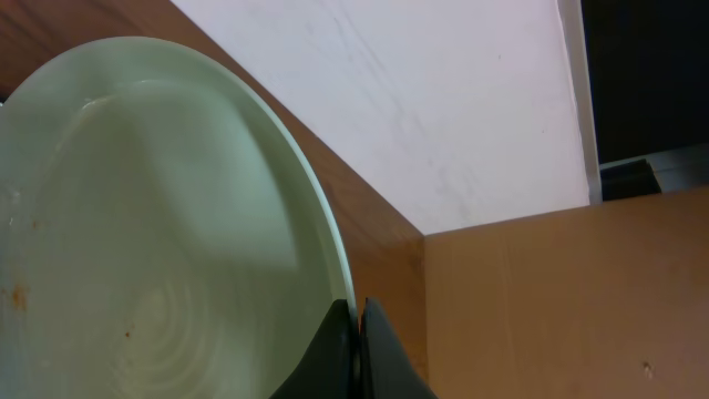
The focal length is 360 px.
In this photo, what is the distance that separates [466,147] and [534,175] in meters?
0.158

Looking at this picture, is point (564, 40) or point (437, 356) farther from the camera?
point (437, 356)

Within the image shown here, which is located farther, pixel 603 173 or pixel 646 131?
pixel 603 173

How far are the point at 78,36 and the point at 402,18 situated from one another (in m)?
0.315

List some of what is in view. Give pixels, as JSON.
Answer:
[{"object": "tilted mint plate", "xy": [144, 244]}]

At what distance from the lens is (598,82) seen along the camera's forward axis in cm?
48.4

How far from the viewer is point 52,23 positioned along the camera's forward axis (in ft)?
0.963

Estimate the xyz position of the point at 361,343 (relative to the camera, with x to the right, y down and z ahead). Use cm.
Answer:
(0.2, 3.0, 7.4)

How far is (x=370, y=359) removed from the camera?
6.4 centimetres

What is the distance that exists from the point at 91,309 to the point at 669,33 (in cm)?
61.3

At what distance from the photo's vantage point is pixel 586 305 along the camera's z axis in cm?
64.8

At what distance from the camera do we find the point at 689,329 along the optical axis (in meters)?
0.568

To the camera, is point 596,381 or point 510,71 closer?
point 510,71

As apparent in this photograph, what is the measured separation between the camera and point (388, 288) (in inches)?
26.66

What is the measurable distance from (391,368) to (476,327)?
74.8 cm

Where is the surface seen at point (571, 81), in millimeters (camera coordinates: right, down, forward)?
(294, -156, 477)

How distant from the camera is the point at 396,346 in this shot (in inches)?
2.70

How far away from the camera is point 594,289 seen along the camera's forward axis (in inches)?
25.67
